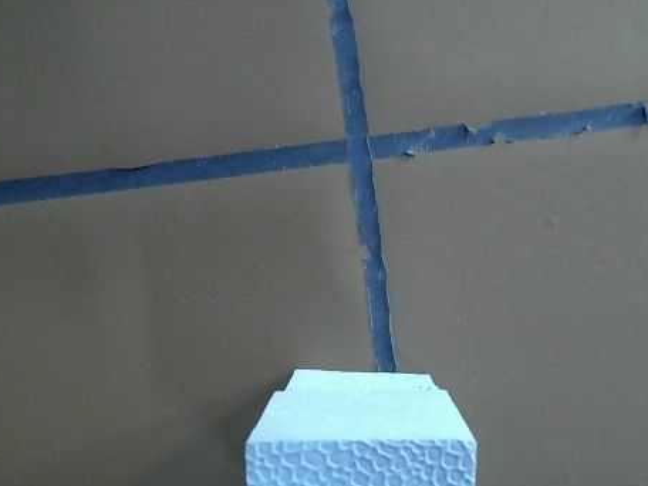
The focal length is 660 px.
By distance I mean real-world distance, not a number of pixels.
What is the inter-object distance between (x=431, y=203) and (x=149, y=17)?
14.4cm

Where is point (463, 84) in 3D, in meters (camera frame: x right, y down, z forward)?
(0.060, -0.068, 0.285)

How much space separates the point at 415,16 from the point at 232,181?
10.6 centimetres

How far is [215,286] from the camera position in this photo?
0.951 ft

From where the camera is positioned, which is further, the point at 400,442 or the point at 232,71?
the point at 232,71

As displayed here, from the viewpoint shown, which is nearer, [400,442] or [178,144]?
[400,442]

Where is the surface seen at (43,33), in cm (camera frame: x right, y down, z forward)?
(-11.8, -8.9, 29.2)

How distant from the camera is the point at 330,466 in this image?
176mm

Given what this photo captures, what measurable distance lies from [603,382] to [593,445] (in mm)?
28

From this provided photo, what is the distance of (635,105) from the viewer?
0.927 ft

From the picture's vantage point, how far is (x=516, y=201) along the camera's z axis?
0.935 feet

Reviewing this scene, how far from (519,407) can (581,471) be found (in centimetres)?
4.1

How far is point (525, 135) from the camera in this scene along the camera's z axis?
0.934 feet

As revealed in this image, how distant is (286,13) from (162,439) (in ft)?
0.629

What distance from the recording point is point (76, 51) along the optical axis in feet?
0.957

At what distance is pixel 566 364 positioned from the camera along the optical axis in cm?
28.4

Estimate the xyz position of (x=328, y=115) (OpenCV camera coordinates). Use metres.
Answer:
(0.002, -0.055, 0.288)

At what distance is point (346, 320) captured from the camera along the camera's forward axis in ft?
0.944

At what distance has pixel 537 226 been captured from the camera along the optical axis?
28.4 cm

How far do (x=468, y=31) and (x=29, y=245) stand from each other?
0.688 feet
